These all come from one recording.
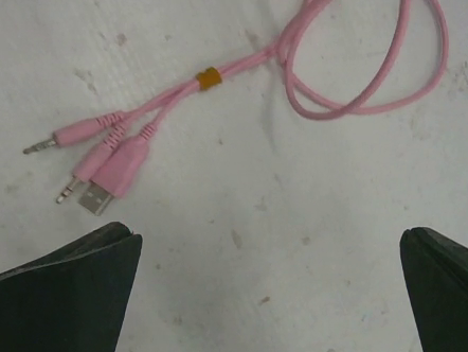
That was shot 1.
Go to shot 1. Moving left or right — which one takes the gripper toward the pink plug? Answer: left
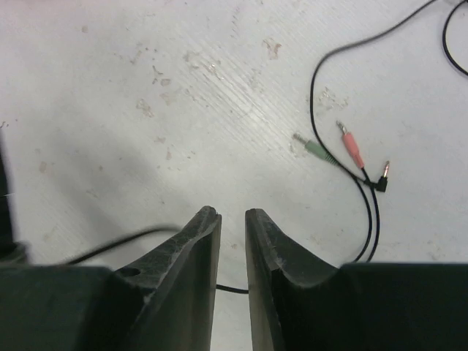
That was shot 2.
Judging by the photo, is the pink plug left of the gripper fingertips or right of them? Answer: right
